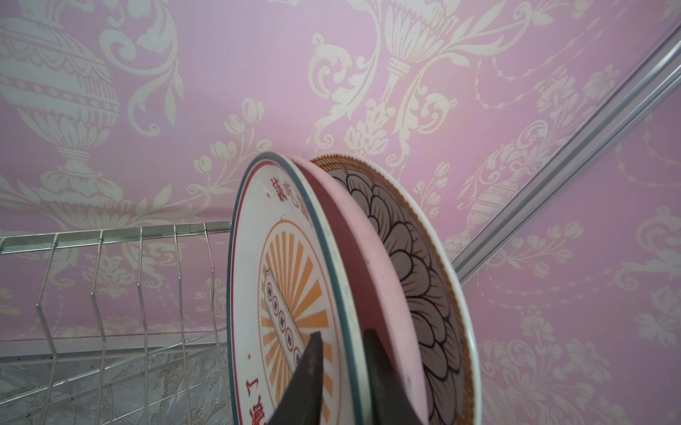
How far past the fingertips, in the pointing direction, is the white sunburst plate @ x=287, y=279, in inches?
2.4 in along the approach axis.

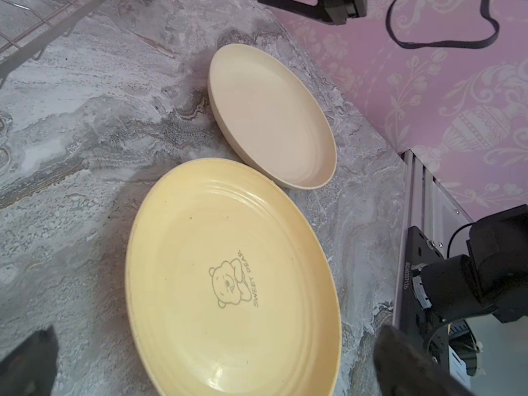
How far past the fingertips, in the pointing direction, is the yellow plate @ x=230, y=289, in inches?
5.3 in along the approach axis.

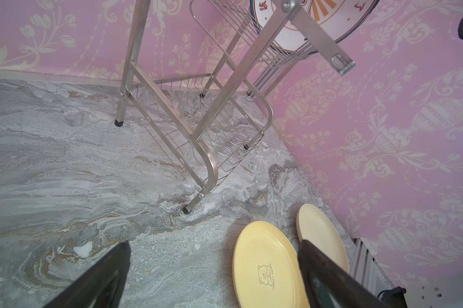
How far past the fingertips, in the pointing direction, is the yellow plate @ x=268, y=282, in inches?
5.8 in along the approach axis.

